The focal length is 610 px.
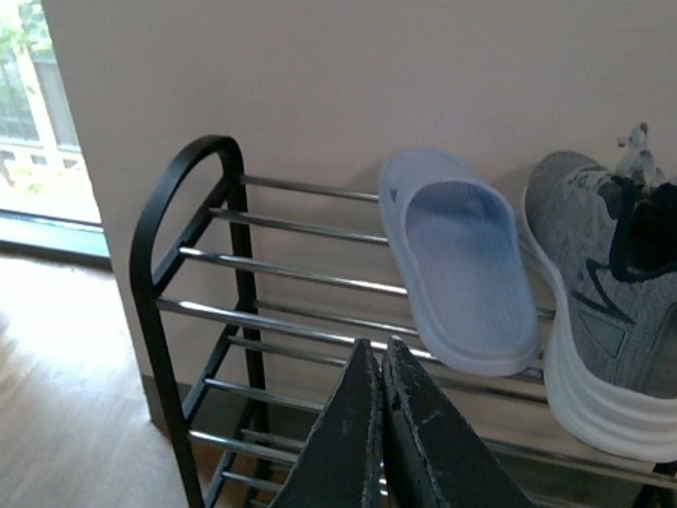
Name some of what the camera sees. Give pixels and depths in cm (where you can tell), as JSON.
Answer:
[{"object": "shoe rack", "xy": [171, 307]}, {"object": "slide", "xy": [459, 250], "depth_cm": 44.2}]

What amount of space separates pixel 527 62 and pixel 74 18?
396 millimetres

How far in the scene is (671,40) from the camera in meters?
0.439

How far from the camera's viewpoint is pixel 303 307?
68.3 cm

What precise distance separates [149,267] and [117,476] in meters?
0.614

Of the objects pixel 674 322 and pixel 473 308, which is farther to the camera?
pixel 473 308

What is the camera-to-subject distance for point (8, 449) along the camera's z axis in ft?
3.102

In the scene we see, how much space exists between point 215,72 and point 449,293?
0.946 ft

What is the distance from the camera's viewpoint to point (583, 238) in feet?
1.162

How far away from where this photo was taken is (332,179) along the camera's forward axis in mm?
564

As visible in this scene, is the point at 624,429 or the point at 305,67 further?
the point at 305,67

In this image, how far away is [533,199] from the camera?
451 millimetres

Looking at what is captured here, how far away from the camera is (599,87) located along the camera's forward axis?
1.539 feet

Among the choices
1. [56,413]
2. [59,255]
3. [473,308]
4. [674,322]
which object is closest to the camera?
[674,322]

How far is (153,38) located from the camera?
0.521 meters

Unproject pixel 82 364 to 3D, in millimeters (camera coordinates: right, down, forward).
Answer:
(-463, 199, 1094)

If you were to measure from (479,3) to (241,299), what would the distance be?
374mm

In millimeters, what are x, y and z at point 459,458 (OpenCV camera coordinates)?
(14, 24, 73)
